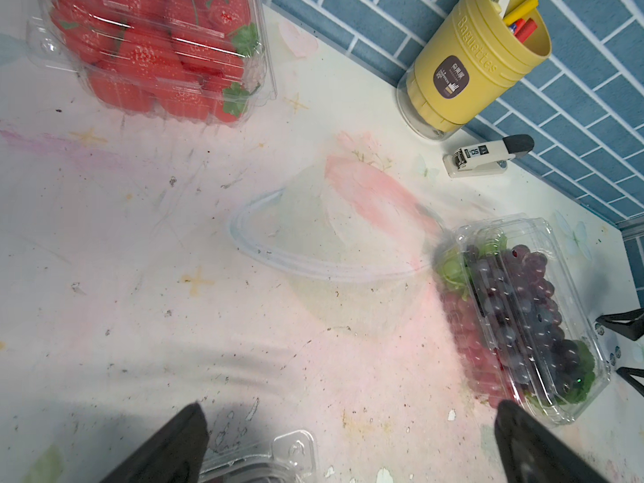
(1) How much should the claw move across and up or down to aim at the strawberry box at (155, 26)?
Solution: 0.142m left; 0.120m up
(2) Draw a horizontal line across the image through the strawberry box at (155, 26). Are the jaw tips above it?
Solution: no
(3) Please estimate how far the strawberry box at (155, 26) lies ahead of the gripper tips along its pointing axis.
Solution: 0.198m
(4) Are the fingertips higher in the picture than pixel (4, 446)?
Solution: yes
